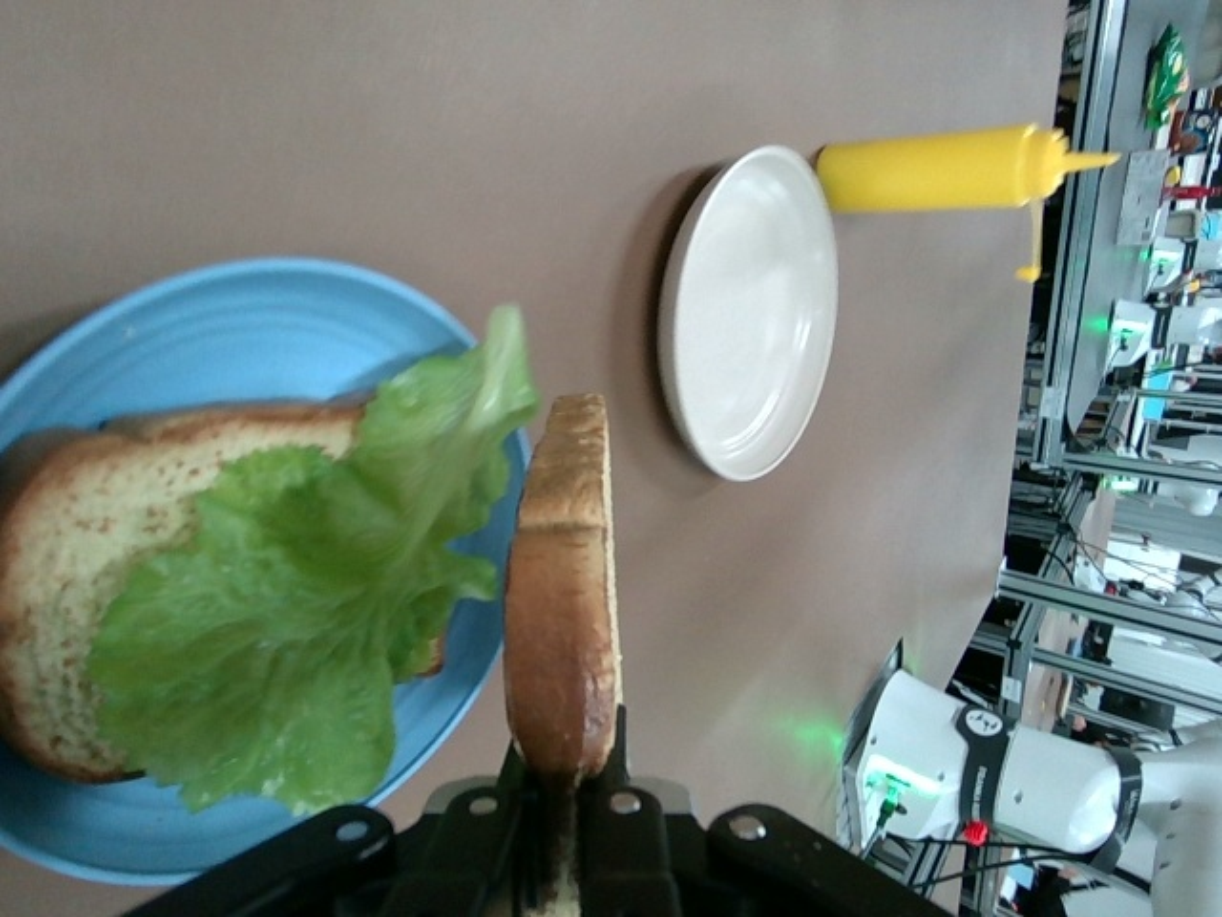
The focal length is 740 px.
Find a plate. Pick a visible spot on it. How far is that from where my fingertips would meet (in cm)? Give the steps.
Where the fingertips would meet: at (570, 746), depth ~ 16.4 cm
Plate: at (749, 285), depth ~ 48.5 cm
Ahead = object depth - fingertip depth = 48.5 - 16.4 = 32.1 cm
Right of the fingertips ~ 9.7 cm
Down from the fingertips ~ -18.1 cm
Distance = sqrt(ahead**2 + right**2 + down**2) = sqrt(32.1**2 + 9.7**2 + (-18.1)**2) = 38.1 cm
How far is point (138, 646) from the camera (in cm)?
19.7
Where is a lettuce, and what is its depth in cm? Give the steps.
Pixel: (252, 650)
Edges: (182, 795), (452, 358)
Size in pixels = sqrt((452 - 182)**2 + (795 - 358)**2) = 514 px
Physical size ~ 15.8 cm
Depth = focal length * physical size / size in pixels = 740 * 15.8 / 514 = 22.7 cm
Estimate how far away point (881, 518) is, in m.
0.816
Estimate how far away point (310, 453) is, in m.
0.241
